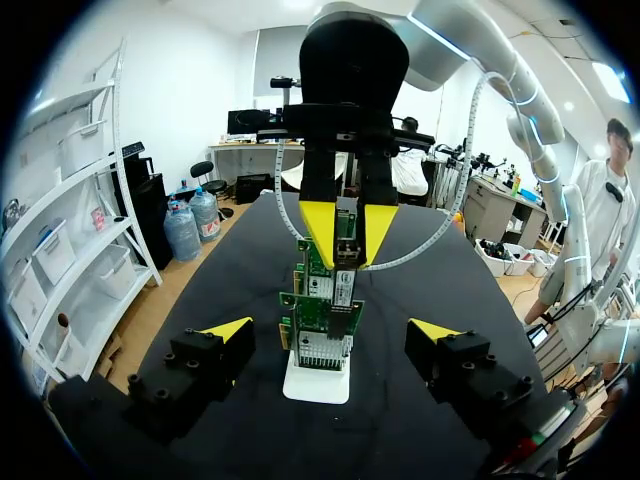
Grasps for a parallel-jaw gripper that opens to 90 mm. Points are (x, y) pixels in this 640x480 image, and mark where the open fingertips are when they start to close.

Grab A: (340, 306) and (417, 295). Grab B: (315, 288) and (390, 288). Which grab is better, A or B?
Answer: B

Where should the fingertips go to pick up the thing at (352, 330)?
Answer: [[309, 289], [384, 302]]

